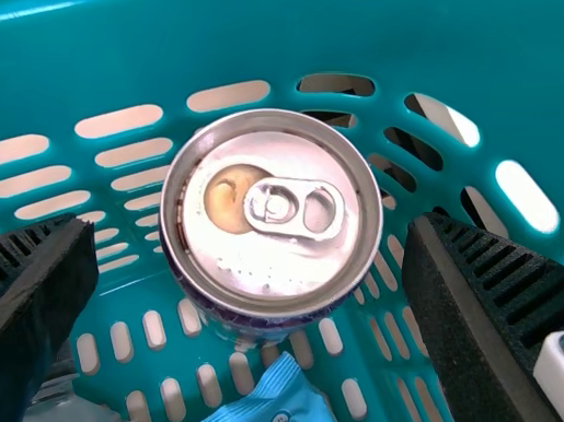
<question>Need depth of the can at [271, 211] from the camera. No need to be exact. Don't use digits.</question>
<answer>Eleven centimetres</answer>
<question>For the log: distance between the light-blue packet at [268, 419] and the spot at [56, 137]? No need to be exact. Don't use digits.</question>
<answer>Fifteen centimetres</answer>
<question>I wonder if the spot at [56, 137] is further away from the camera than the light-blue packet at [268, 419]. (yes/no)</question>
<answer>No</answer>
